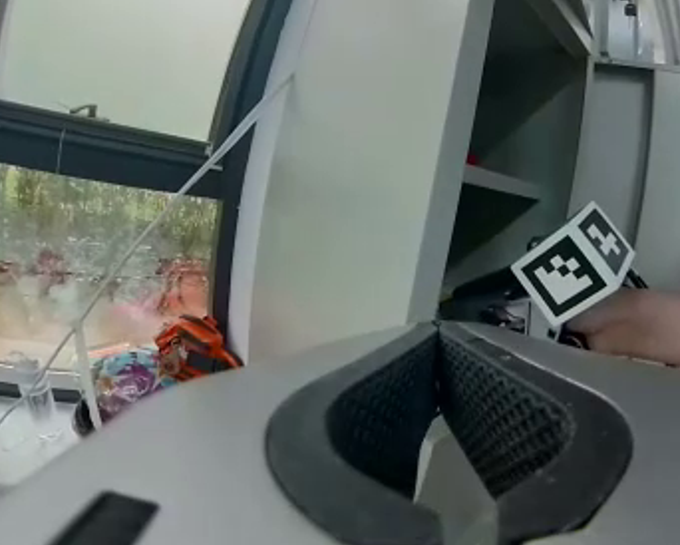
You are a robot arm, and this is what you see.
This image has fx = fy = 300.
Question: Could you check if the point at column 476, row 396 is closer to the camera than 40 mm? Return JSON.
Answer: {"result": false}

Question: I'd like to know which is nearer the camera: the point at column 486, row 62 or the point at column 193, row 285. Return JSON.
Answer: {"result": "point at column 486, row 62"}

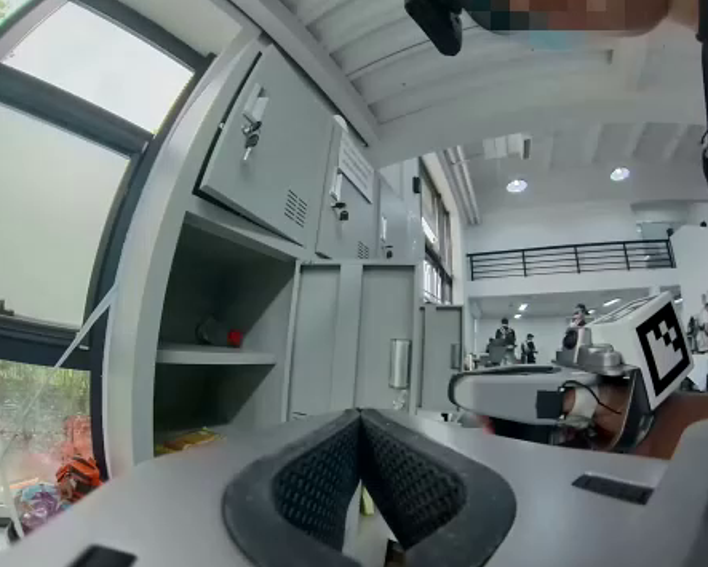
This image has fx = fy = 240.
Question: Could you check if the point at column 529, row 176 is closer to the camera than 2200 mm? Return JSON.
Answer: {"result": false}

Question: I'd like to know which is nearer the camera: the point at column 224, row 219 or the point at column 173, row 229. Return JSON.
Answer: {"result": "point at column 173, row 229"}

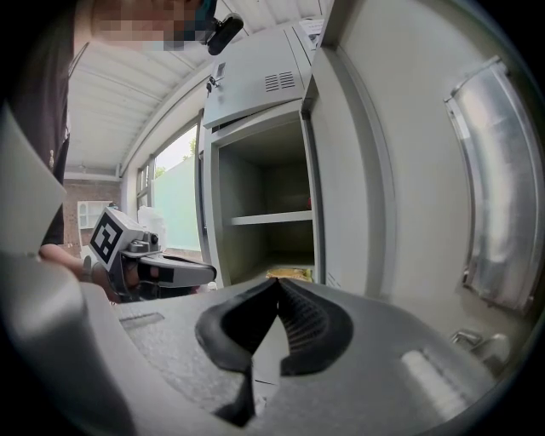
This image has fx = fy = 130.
Question: Could you check if the point at column 270, row 195 is closer to the camera than 1000 mm? Return JSON.
Answer: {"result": true}

Question: I'd like to know which is nearer the camera: the point at column 345, row 193 or the point at column 169, row 174. Return JSON.
Answer: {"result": "point at column 345, row 193"}

